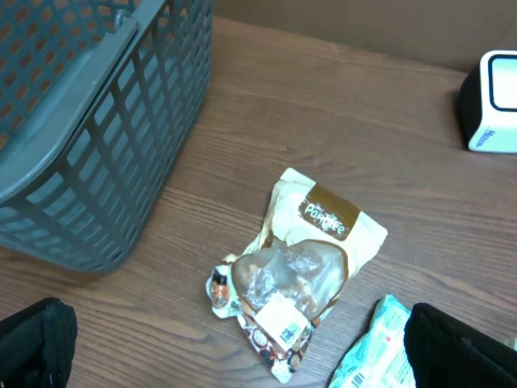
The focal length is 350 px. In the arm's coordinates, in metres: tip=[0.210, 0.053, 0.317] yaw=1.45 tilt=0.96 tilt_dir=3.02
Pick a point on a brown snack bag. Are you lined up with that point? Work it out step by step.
Brown snack bag: at (275, 286)
Going straight down, the gripper lands at: (232, 371)
Offset right in the picture: about 0.046 m
Offset up in the picture: about 0.083 m
Picture right, in the arm's axes = (cos(yaw), sin(yaw)) = (cos(1.45), sin(1.45)) = (0.121, 0.993)
Picture up, in the arm's axes = (-sin(yaw), cos(yaw)) = (-0.993, 0.121)
Move = offset right * picture right + offset up * picture up = 0.046 * (0.121, 0.993) + 0.083 * (-0.993, 0.121) = (-0.077, 0.056) m
Goal = tip + move = (0.210, 0.053) + (-0.077, 0.056) = (0.133, 0.109) m
Length of the move = sqrt((-0.077)^2 + 0.056^2) = 0.095 m
Lined up (within 0.02 m)? 0.095 >= 0.02, so no
